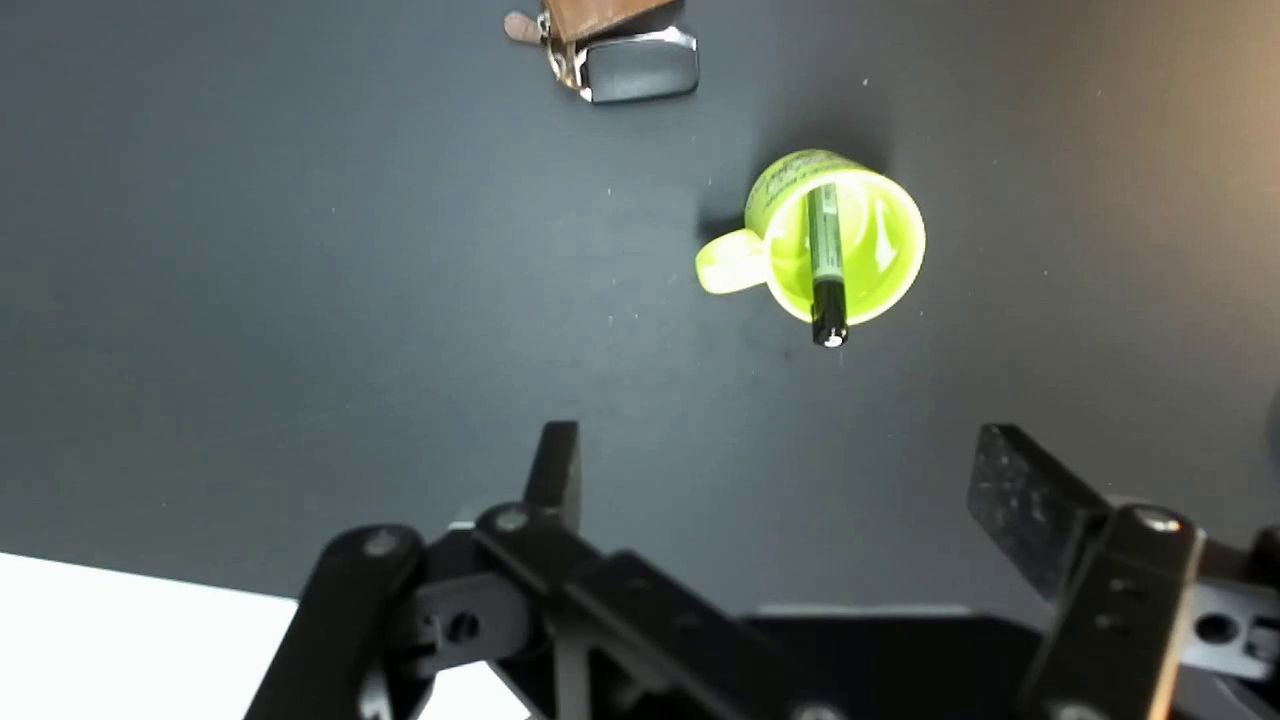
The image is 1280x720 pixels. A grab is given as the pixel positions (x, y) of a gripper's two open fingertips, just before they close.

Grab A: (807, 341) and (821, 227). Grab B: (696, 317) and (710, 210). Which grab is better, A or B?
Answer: A

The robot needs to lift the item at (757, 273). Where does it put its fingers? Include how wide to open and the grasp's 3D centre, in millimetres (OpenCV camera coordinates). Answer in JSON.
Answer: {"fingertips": [[786, 324], [931, 242]], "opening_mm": 90, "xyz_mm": [120, -44, 411]}

